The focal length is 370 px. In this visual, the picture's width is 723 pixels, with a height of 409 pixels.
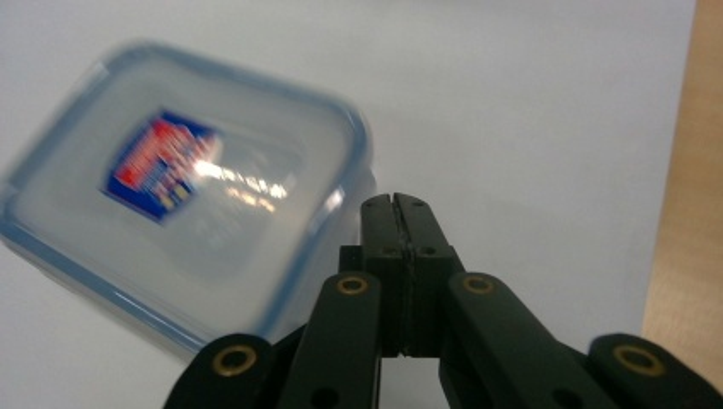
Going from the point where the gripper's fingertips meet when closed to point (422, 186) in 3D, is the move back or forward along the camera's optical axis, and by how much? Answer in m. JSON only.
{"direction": "forward", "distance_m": 0.056}

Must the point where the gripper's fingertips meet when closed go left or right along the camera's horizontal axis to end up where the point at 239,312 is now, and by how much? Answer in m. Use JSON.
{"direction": "left", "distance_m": 0.060}

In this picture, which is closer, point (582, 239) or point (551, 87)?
point (582, 239)

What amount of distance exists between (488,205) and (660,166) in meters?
0.073

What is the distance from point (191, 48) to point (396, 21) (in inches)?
4.98

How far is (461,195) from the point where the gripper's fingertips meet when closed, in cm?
6.4

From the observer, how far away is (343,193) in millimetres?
169

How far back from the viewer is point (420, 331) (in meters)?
0.077

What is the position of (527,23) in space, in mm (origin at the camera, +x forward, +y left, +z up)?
(194, -88, 96)

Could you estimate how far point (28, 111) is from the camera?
0.754ft

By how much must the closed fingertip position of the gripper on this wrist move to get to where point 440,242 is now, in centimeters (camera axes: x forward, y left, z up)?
(-2.9, -0.9, -0.2)

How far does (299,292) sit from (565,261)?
0.109 meters

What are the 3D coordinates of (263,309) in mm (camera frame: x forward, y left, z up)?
(155, 41, -44)

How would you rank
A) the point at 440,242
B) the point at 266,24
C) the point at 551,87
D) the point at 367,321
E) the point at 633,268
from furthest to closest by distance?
the point at 266,24, the point at 551,87, the point at 633,268, the point at 440,242, the point at 367,321

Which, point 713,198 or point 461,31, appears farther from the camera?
point 461,31

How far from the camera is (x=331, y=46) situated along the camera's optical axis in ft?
0.688

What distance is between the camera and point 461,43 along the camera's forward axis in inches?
7.71

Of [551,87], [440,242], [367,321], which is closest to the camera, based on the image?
[367,321]

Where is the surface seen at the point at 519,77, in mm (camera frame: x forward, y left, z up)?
(183, -78, 63)

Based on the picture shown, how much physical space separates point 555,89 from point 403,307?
151 millimetres

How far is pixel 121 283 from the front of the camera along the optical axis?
6.71 inches

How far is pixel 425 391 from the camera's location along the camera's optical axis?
0.452 ft

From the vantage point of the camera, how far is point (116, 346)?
0.163 meters

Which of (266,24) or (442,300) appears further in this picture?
(266,24)

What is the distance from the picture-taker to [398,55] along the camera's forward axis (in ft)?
0.654

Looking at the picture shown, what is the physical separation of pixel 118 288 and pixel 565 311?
0.629 feet
